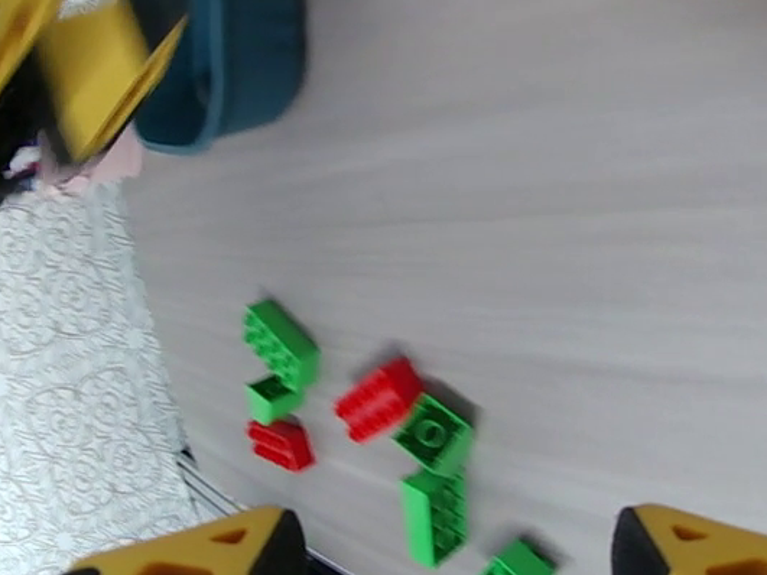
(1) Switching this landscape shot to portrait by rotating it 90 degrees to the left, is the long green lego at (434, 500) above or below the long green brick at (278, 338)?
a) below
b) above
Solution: b
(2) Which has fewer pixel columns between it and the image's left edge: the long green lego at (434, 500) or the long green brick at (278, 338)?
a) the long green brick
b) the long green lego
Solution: a
